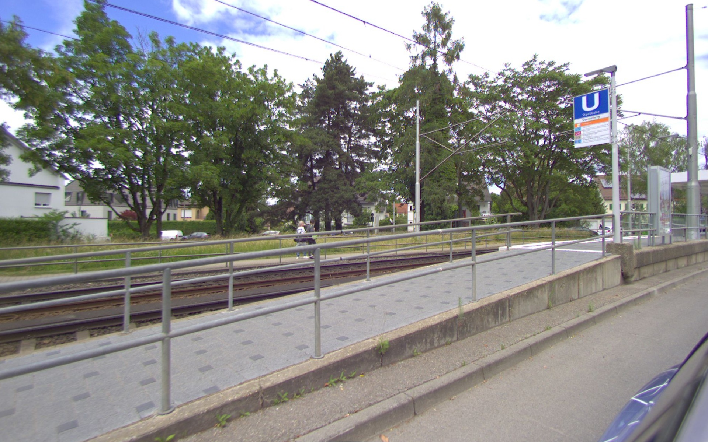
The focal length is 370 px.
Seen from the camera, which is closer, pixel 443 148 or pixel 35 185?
pixel 443 148

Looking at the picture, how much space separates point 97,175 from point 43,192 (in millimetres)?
21859

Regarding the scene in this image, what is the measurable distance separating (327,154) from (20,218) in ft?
86.0

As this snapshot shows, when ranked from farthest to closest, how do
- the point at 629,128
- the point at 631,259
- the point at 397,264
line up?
1. the point at 629,128
2. the point at 397,264
3. the point at 631,259

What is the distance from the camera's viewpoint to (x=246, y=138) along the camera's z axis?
25.3 metres

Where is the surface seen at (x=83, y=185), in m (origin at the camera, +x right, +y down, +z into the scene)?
(-14.88, -1.72, 20.52)

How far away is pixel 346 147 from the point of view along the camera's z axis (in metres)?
36.4

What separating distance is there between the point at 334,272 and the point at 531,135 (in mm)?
31576

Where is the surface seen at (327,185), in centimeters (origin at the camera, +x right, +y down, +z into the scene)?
(-192, -264, 3223)

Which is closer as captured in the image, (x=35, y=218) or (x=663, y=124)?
(x=35, y=218)

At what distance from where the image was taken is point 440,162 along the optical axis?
27.0 metres

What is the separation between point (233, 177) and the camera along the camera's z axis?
25261mm

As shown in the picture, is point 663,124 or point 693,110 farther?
point 663,124

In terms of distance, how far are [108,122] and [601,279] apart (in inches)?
929

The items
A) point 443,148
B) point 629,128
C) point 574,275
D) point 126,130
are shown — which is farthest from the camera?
point 629,128

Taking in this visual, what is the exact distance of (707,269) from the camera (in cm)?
1037

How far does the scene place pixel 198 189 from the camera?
91.0ft

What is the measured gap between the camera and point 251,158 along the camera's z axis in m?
24.5

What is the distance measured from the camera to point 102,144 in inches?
691

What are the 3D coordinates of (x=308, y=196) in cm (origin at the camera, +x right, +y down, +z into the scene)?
(-382, -180, 3440)

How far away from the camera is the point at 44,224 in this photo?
31.8 meters

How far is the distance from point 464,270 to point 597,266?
8.69 feet

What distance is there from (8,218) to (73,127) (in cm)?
1606
